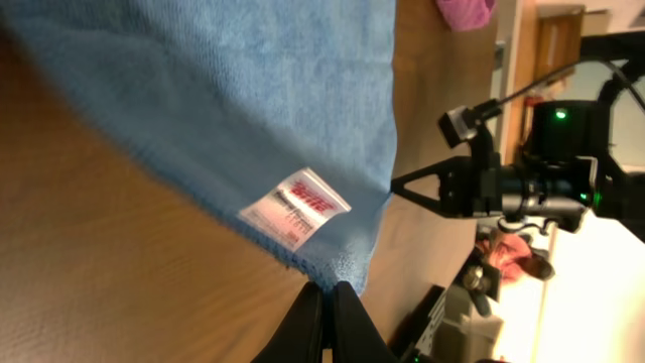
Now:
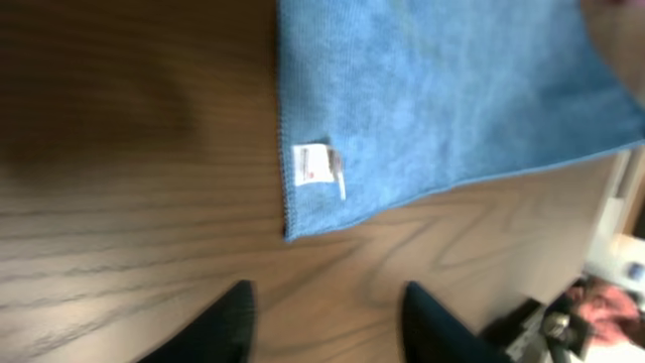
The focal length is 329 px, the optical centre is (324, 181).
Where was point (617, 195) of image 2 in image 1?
hidden
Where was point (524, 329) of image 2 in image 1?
[430, 319]
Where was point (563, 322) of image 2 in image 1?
[478, 273]
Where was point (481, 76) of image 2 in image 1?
[332, 139]
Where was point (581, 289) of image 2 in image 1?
[486, 242]
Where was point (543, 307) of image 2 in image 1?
[444, 290]
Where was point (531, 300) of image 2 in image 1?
[434, 287]
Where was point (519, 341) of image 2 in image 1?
[426, 331]
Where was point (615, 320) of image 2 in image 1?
[515, 260]
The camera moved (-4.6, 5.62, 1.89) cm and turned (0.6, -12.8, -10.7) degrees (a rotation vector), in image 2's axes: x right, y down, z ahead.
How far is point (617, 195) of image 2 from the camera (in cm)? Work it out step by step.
Match in image 1: hidden, so can't triangulate
Depth by eye ≈ 84.8 cm
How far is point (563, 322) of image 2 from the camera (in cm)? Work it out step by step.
Match in image 1: (478, 273)
Lens distortion: small
With the camera's turn undone = (478, 273) rotated by (-0.6, 12.8, 10.7) degrees = (556, 328)
Shift in x = 556 − 563 = -7 px, too small to triangulate
Depth by eye ≈ 252.0 cm
